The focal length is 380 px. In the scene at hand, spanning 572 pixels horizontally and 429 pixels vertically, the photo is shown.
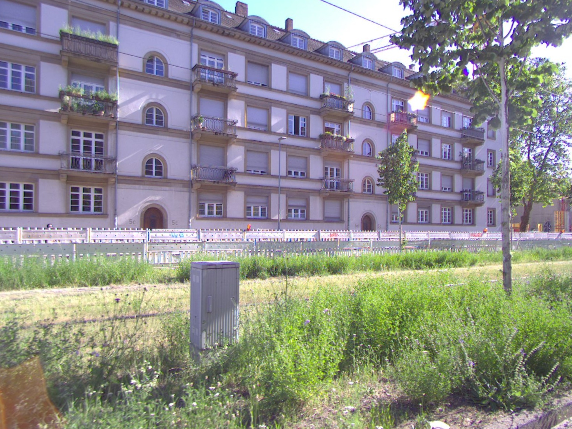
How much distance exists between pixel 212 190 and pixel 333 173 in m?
11.1

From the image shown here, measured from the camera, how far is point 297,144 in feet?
99.0

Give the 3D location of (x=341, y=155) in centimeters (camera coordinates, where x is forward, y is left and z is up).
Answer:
(3283, -460, 475)

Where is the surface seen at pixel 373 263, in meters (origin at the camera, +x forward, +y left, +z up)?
(16.13, -3.60, -1.96)

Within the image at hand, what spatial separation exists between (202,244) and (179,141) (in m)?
12.9

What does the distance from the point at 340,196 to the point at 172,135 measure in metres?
14.8

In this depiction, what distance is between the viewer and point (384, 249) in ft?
59.6

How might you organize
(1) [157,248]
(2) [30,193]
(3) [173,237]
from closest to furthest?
(1) [157,248]
(3) [173,237]
(2) [30,193]

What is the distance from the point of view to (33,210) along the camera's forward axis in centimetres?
2015

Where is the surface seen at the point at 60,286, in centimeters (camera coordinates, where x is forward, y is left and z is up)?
(908, 559, -172)

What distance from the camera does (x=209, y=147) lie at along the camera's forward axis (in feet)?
86.5

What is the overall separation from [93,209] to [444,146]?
34361mm

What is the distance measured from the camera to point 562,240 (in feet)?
100

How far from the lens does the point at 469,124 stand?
5973 mm

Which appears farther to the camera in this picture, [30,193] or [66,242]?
[30,193]

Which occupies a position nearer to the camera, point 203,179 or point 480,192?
point 203,179

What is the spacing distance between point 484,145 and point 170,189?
36.2 m

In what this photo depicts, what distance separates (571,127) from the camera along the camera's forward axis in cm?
4687

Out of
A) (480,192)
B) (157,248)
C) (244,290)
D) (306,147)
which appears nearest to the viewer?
(244,290)

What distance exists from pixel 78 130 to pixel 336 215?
2032 centimetres

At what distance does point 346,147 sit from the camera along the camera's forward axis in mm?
31963

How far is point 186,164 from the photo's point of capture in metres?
25.2

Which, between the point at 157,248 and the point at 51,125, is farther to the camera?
the point at 51,125
